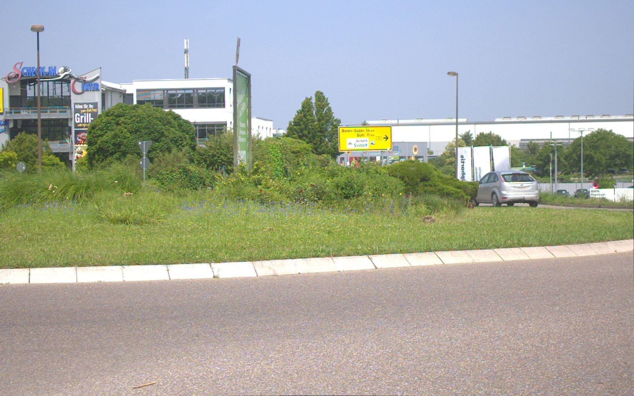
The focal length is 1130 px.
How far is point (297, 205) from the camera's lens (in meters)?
19.5

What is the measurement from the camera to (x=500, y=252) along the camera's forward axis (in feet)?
48.7

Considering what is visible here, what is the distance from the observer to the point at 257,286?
12.1m

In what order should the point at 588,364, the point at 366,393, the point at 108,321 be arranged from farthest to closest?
the point at 108,321 → the point at 588,364 → the point at 366,393

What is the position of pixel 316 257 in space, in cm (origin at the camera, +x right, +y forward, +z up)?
(2, 1363, -76)

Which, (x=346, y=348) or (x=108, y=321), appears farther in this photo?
(x=108, y=321)

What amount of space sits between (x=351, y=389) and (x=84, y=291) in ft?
16.9

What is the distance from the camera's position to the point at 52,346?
341 inches

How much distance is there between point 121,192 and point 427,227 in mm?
5195

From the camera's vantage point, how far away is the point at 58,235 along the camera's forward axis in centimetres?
1605

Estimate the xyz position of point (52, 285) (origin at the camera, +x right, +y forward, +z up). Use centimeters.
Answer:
(-283, 1223, -98)

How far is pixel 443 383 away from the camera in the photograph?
7360mm

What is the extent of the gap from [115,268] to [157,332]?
3556mm

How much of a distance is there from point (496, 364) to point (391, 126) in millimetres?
42601

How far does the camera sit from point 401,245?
14806mm

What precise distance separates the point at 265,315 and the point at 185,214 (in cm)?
791

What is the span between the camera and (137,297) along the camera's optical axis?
11.3m

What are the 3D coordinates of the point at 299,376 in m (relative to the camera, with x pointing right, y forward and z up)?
(-0.11, 7.67, -1.23)

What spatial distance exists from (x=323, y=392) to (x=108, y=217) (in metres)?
11.4

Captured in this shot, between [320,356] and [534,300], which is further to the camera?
[534,300]

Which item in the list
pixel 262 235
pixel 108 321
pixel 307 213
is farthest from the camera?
pixel 307 213

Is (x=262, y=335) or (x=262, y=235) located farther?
(x=262, y=235)

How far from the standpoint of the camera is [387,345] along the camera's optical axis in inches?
345
